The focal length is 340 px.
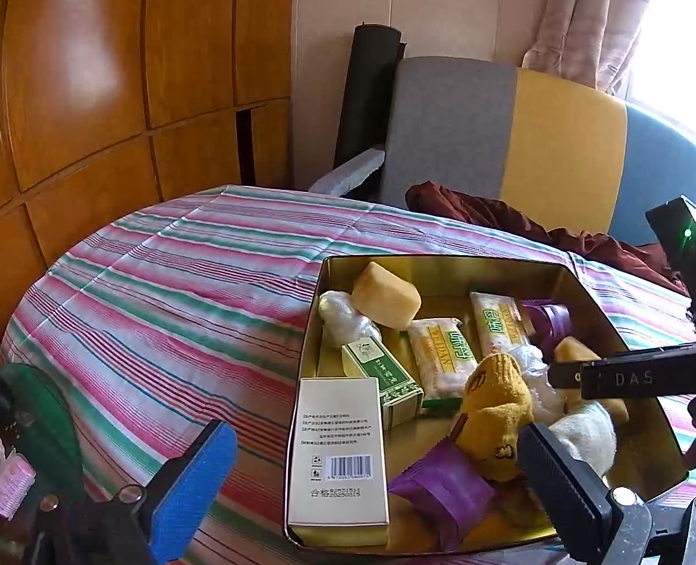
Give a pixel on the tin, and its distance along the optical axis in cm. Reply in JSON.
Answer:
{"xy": [570, 279], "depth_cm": 31.8}

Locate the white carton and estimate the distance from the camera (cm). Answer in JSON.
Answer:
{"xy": [337, 465], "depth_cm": 15.8}

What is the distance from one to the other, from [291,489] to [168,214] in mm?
636

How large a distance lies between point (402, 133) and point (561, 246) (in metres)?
0.674

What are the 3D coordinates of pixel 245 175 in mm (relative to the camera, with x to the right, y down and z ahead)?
(-382, -404, 1174)

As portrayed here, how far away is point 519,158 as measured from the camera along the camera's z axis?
877 millimetres

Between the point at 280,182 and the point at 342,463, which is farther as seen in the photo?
the point at 280,182

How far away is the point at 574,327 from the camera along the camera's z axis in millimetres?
304

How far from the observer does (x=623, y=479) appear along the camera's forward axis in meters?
0.166

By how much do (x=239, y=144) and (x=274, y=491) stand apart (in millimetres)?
1156

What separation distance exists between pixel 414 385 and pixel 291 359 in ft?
0.405

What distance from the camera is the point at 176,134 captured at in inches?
31.87

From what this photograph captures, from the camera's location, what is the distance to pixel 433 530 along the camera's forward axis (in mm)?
165

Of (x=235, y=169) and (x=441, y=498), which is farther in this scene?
(x=235, y=169)

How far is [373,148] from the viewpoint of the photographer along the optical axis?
107.3cm

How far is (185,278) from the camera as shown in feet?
1.369

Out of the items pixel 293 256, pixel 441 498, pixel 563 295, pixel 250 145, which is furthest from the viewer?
pixel 250 145

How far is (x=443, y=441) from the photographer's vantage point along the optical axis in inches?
7.62

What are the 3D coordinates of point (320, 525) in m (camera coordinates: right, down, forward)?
(-0.015, 0.113, 0.129)
